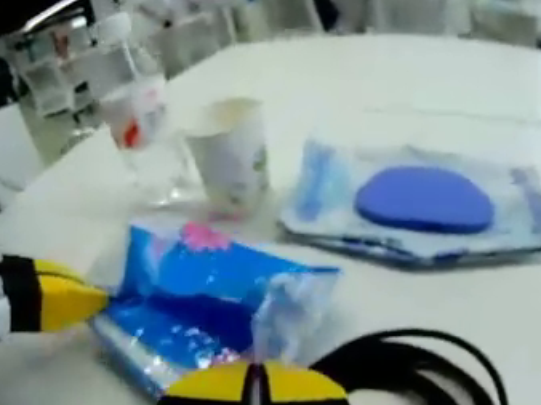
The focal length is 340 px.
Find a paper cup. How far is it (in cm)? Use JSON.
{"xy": [224, 135], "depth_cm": 22.4}
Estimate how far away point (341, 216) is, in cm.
24.2
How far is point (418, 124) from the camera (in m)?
0.355
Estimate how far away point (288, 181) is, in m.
0.308
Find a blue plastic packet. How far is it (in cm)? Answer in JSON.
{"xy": [204, 300], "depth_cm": 17.1}
